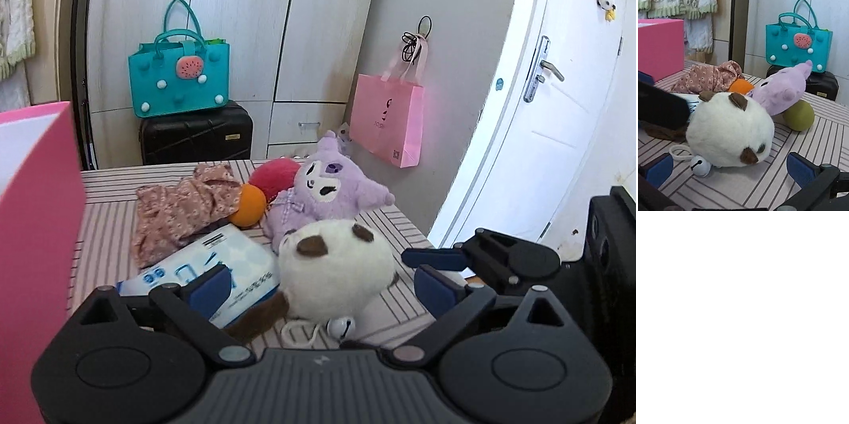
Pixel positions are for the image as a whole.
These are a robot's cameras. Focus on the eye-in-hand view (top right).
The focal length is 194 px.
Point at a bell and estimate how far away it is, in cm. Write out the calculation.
Position in the image: (700, 165)
Opposite edges: (690, 160), (708, 173)
Size in the image = sqrt((708 - 690)**2 + (173 - 160)**2) = 22 px
Real size ~ 2.0 cm
Depth = focal length * real size / size in the image = 194 * 2.0 / 22 = 17.6 cm
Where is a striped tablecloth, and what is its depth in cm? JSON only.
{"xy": [809, 147], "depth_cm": 21.8}
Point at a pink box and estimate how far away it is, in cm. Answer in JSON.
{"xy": [641, 46], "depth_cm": 29.3}
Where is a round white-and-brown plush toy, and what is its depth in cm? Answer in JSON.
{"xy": [732, 129], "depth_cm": 15.0}
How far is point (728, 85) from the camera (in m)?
0.275
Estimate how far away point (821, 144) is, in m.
0.224
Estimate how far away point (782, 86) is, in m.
0.172
